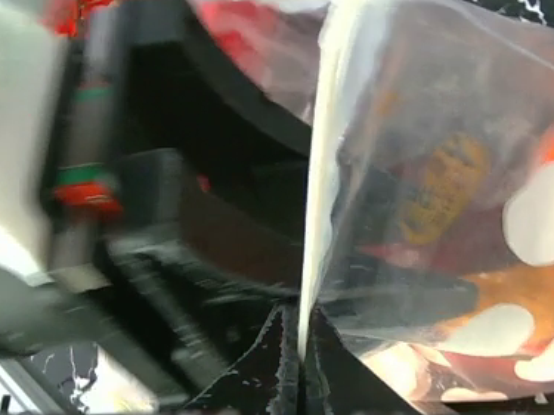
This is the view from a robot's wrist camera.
### Length of the straight line joining pixel [73, 364] and pixel [83, 303]? [millimetres]
507 mm

### What's the depth to pixel [523, 176]? [millimetres]
158 mm

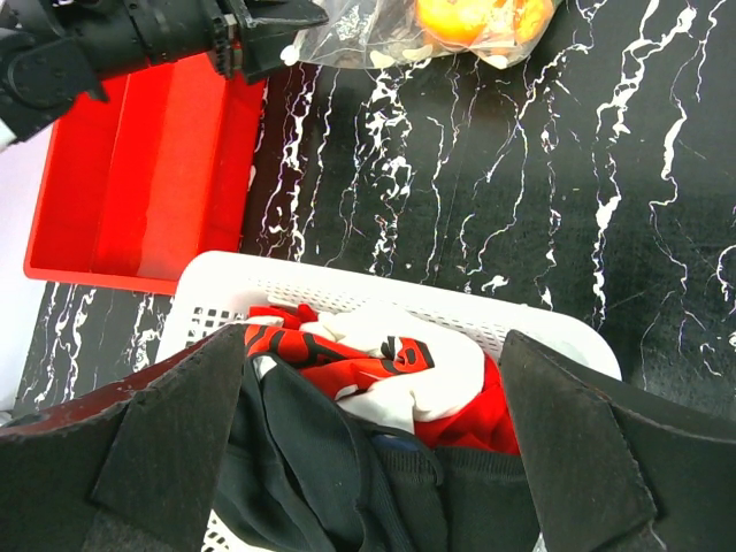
### Length of the straight line joining pixel [489, 40] and the bag at [378, 36]? [millimetres]
108 mm

### What's the depth to pixel [712, 301]? [millimetres]
315 mm

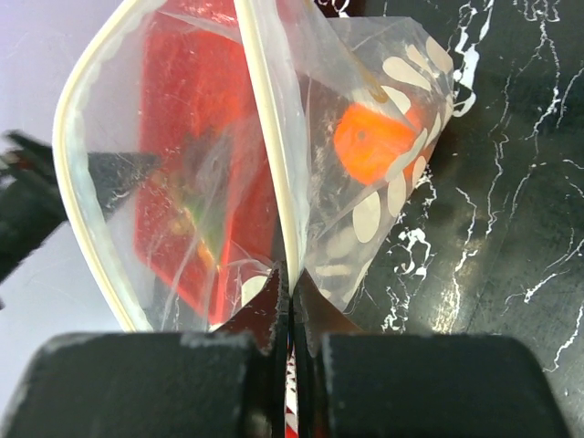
### Length of the straight line joining pixel [29, 123] and pixel [102, 301]? [millimetres]
387 mm

### What's the depth to pixel [408, 308]? [millimetres]
309 mm

